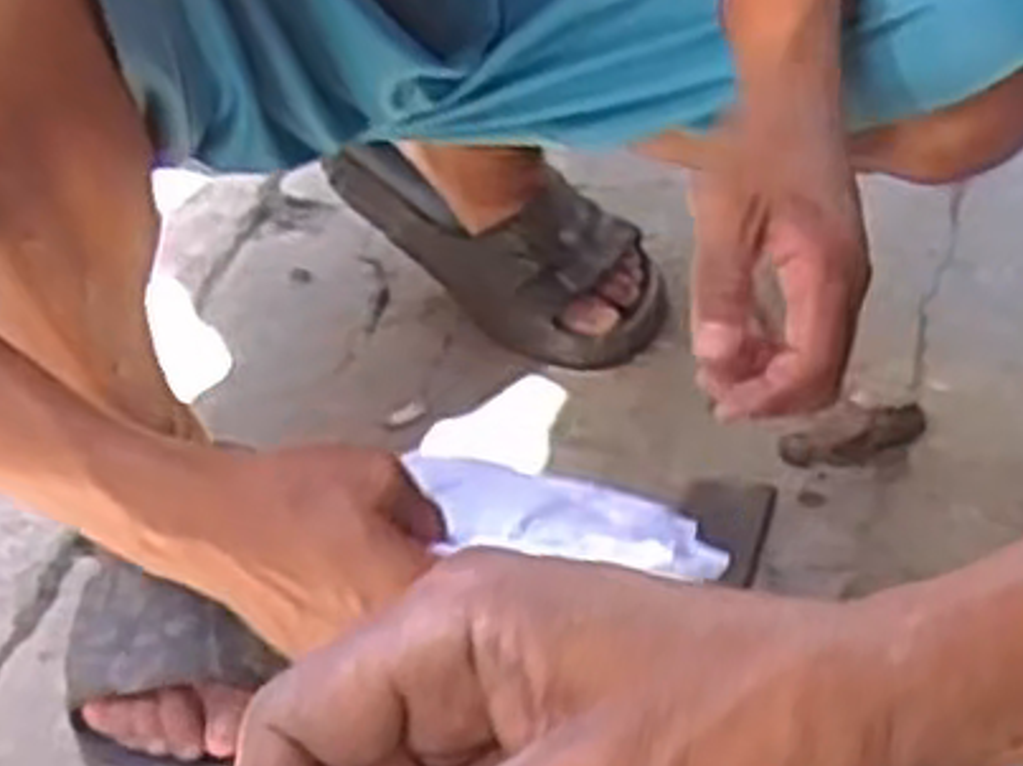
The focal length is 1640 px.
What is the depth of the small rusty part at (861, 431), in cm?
100.4
